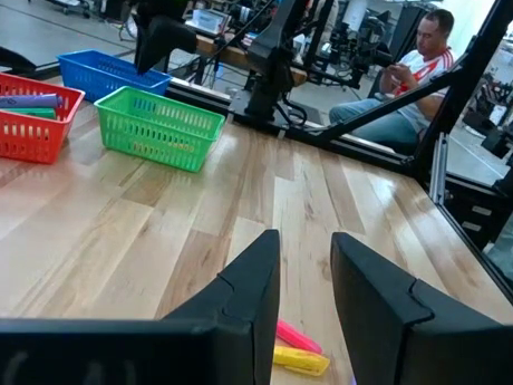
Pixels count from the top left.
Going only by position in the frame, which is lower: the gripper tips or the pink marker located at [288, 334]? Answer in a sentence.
In the frame, the pink marker located at [288, 334] appears lower than the gripper tips.
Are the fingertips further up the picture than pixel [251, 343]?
Yep.
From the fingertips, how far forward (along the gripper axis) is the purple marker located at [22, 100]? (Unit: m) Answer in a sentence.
The remaining forward travel before the fingers are even with the purple marker located at [22, 100] is 0.320 m.
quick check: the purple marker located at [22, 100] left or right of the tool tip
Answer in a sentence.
Compared with the jaws, the purple marker located at [22, 100] is off to the left.
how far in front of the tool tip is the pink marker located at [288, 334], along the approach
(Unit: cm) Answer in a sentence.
Along where the gripper points, the separation between its tips and the pink marker located at [288, 334] is 13.6 cm.
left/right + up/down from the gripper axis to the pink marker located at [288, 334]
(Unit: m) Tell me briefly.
You'd move 0.003 m left and 0.153 m down.
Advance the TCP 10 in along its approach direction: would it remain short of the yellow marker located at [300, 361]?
nope
